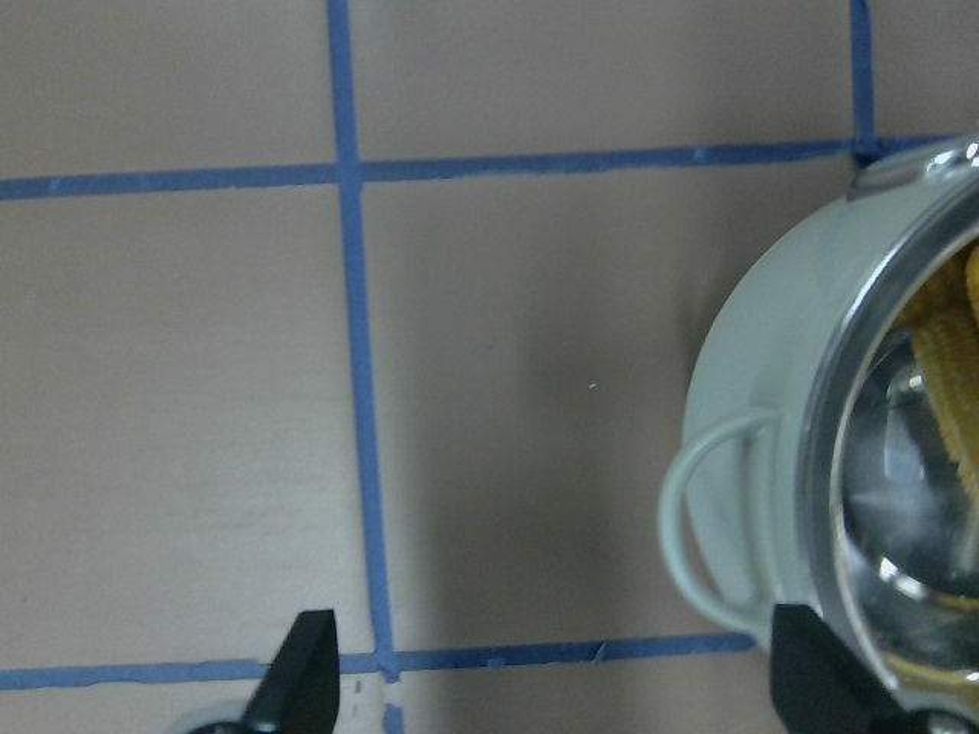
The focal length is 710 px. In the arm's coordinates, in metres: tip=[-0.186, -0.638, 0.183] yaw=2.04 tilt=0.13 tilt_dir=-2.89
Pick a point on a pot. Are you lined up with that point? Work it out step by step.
Pot: at (806, 416)
Spot straight below the gripper: (513, 493)
Error right in the picture ≈ 0.080 m
Error up in the picture ≈ 0.043 m
Picture right, in the arm's axes = (cos(yaw), sin(yaw)) = (cos(2.04), sin(2.04)) = (-0.452, 0.892)
Picture up, in the arm's axes = (-sin(yaw), cos(yaw)) = (-0.892, -0.452)
Move = error right × picture right + error up × picture up = 0.080 × (-0.452, 0.892) + 0.043 × (-0.892, -0.452) = (-0.075, 0.052) m
Target = tip + move = (-0.186, -0.638) + (-0.075, 0.052) = (-0.261, -0.586) m
Length of the move = √((-0.075)² + 0.052²) = 0.091 m
Lined up (within 0.02 m)? 0.091 ≥ 0.02, so no
